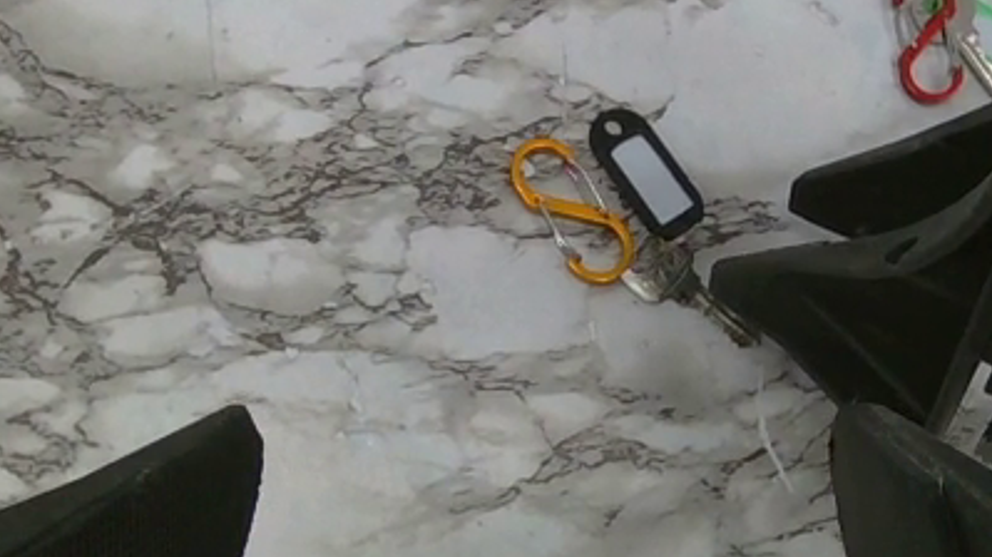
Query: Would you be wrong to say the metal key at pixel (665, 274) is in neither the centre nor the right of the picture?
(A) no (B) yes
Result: (B) yes
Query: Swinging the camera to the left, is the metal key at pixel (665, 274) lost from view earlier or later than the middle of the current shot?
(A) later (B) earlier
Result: (B) earlier
